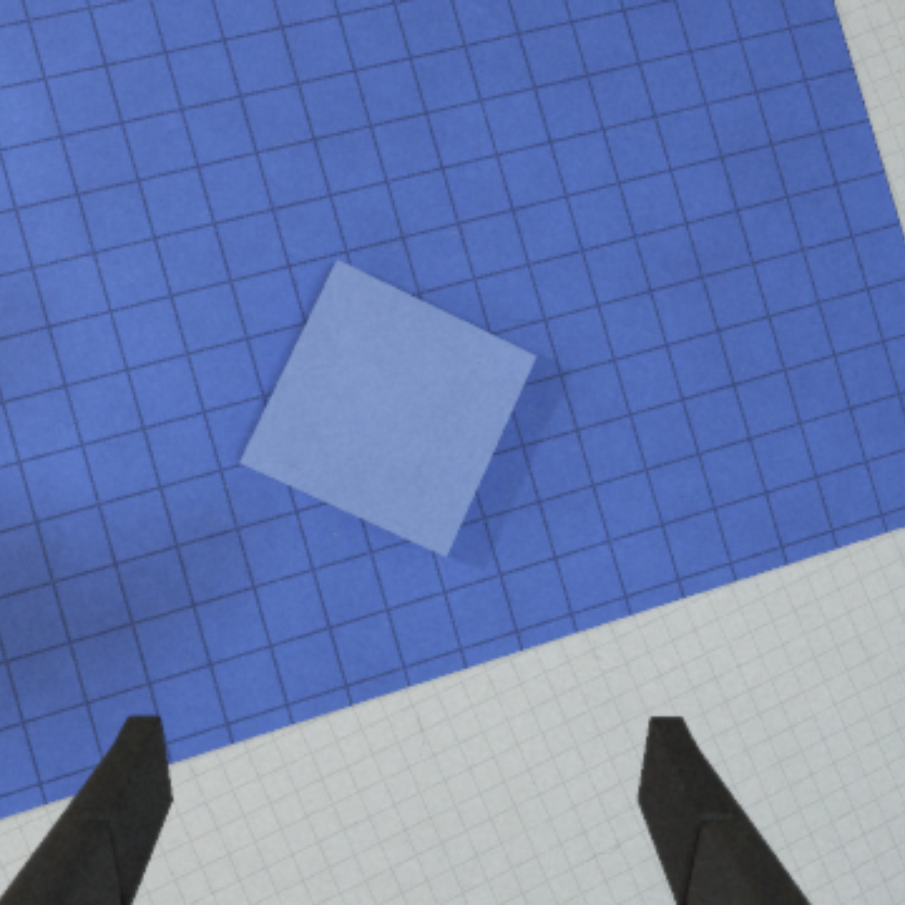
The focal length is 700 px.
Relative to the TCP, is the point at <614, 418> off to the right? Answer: yep
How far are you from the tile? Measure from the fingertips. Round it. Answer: roughly 9 in
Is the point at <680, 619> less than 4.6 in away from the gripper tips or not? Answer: nope
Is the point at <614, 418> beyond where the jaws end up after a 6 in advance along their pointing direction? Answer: yep
